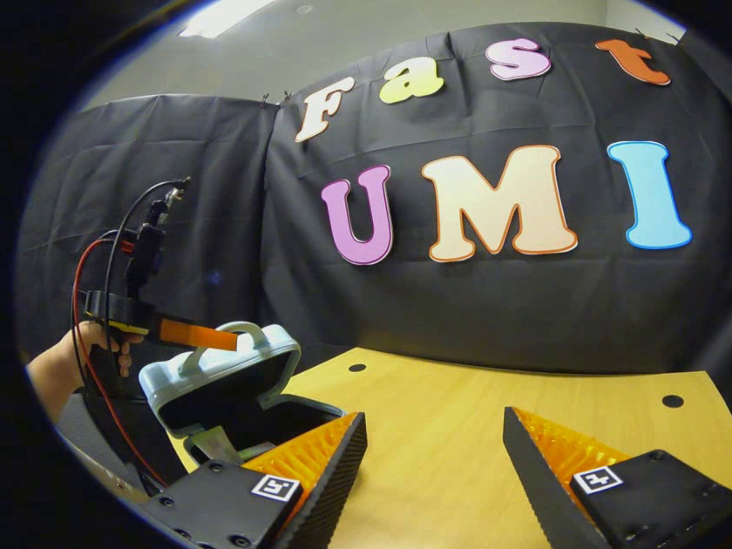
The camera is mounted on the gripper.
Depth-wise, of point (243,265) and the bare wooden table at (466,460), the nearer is the bare wooden table at (466,460).
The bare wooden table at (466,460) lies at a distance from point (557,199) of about 66 cm.
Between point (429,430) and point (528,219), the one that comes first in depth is point (429,430).
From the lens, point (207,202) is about 97 cm away.
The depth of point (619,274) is 44 cm.
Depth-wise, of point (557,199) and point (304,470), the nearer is point (304,470).
